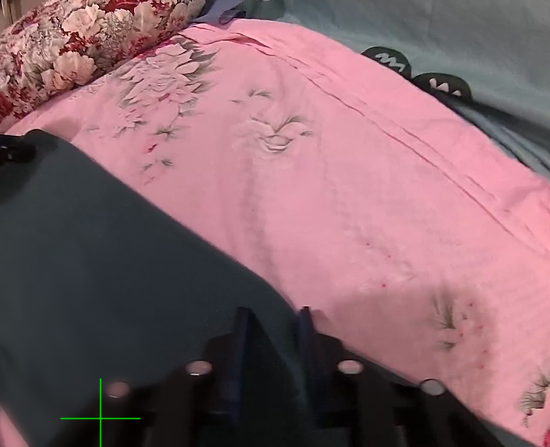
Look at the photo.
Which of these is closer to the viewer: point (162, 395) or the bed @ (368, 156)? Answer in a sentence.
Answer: It's point (162, 395).
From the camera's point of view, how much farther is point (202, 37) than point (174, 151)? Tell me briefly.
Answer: Roughly 0.159 m farther from the camera.
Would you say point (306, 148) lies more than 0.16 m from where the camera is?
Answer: yes
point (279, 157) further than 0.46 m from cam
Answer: no
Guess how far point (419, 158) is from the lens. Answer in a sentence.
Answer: It's roughly 0.202 m from the lens.
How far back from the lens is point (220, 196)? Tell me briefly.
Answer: Maybe 0.176 m.
